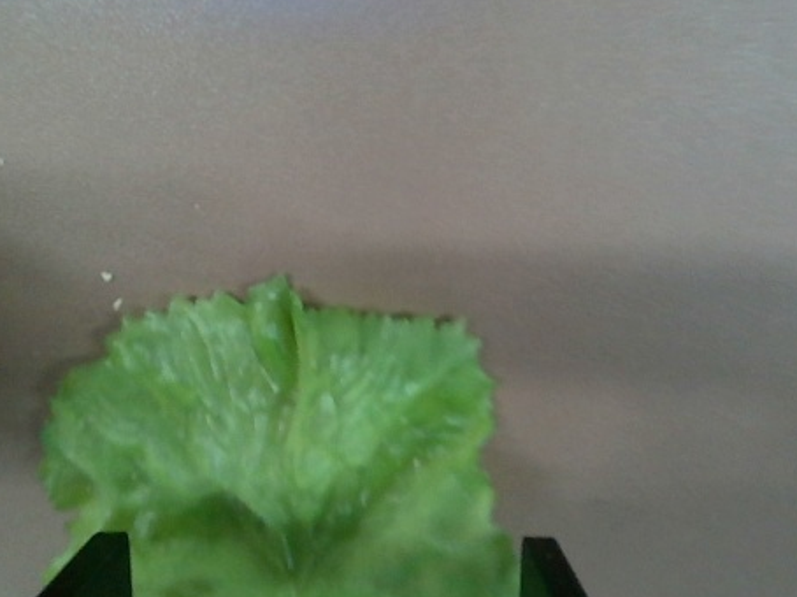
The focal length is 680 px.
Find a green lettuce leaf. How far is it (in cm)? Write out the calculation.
Position in the image: (280, 448)
Endpoints: (72, 536), (486, 478)
Apparent size = √((486 − 72)² + (536 − 478)²) = 418 px
Real size ≈ 10.3 cm
Depth = focal length × real size ÷ apparent size = 680 × 10.3 ÷ 418 = 16.8 cm
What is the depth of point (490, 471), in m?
0.180
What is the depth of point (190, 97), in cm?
15.5
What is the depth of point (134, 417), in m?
0.161
